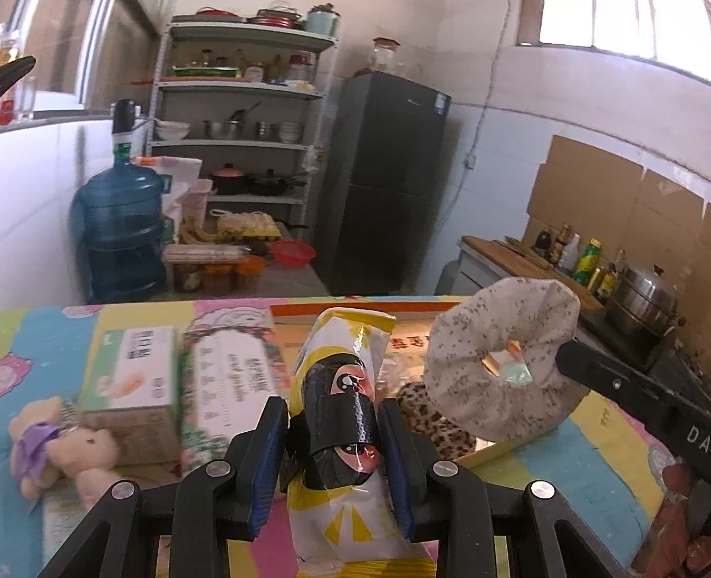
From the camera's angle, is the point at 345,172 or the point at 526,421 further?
the point at 345,172

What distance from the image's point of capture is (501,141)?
1.691 metres

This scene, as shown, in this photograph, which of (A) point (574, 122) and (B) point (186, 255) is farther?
(A) point (574, 122)

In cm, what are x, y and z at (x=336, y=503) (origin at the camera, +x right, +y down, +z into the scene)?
(-0.5, 6.0, 7.7)

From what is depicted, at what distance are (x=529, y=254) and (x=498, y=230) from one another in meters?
0.515

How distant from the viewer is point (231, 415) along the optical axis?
18.1 cm

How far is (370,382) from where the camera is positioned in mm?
114

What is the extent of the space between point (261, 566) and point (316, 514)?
13.1 cm

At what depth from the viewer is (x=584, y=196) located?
1.236m

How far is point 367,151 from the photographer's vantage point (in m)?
1.807

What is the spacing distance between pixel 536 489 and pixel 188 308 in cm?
40.6

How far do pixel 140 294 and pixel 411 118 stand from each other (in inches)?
67.55

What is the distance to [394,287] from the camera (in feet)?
7.844

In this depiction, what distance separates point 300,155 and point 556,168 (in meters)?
1.600

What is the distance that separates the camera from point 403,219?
6.990ft

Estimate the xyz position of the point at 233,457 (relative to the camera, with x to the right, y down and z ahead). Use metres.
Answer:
(-0.035, 0.048, 0.080)

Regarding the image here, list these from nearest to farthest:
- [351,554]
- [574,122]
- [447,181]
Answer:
[351,554], [574,122], [447,181]

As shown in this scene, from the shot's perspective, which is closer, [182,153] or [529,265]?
[529,265]

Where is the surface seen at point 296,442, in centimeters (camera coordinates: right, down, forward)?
(-1.9, 5.1, 9.9)

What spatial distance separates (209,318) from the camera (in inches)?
14.14

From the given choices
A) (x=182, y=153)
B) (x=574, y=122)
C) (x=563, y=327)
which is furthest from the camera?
(x=182, y=153)

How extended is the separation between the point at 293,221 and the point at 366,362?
6.676 feet

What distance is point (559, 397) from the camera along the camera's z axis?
5.79 inches
